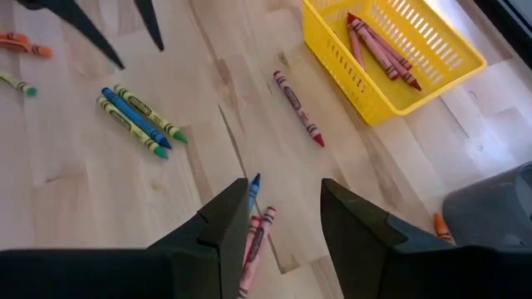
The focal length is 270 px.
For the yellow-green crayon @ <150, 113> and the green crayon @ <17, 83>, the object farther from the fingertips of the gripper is the green crayon.
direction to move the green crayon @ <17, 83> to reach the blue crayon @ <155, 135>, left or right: right
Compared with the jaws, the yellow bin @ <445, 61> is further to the right in the image.
